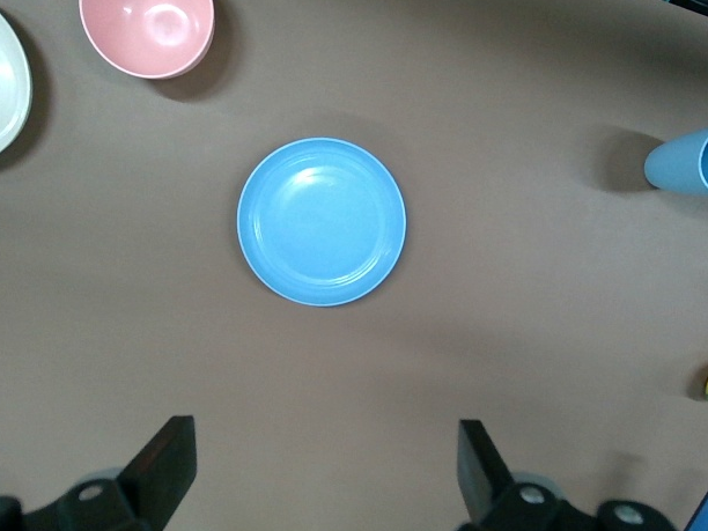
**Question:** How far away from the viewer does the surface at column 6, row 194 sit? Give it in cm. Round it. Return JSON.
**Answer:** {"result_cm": 54}

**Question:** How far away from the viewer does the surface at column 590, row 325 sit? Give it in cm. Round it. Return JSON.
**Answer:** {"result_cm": 58}

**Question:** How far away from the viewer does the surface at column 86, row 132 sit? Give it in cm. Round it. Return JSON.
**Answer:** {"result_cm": 53}

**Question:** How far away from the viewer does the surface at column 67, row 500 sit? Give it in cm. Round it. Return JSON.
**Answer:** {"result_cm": 10}

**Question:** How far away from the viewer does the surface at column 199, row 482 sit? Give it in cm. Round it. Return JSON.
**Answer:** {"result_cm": 60}

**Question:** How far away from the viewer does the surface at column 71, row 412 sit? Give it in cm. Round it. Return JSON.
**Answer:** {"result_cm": 58}

